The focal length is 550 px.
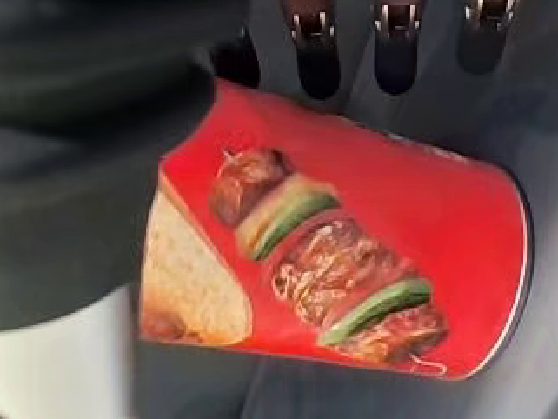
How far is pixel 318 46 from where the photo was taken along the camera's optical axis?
0.501ft

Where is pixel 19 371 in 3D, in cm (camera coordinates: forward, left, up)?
(6.6, 2.7, -1.7)

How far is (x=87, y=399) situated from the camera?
0.072m

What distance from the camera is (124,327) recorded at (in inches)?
2.82

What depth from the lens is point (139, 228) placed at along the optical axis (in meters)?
0.066

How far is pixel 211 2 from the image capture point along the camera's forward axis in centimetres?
5.5

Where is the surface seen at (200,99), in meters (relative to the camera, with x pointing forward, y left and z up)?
(0.061, 0.008, 0.012)

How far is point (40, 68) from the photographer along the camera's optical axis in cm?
4.7

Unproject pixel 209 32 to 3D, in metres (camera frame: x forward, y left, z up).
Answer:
(0.057, 0.007, 0.018)

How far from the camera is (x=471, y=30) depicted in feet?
0.463

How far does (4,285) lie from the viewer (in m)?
0.059

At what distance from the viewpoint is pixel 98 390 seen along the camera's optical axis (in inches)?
2.83
